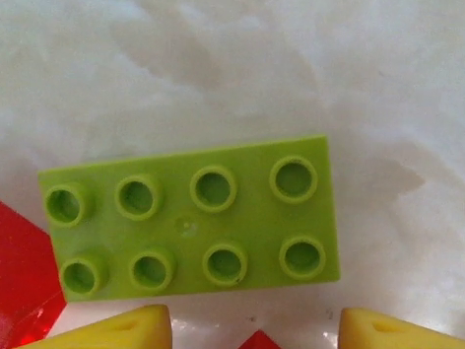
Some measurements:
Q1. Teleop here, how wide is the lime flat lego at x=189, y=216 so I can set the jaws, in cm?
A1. About 3 centimetres

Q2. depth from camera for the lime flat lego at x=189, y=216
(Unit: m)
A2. About 0.08 metres

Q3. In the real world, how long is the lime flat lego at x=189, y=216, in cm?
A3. About 6 centimetres

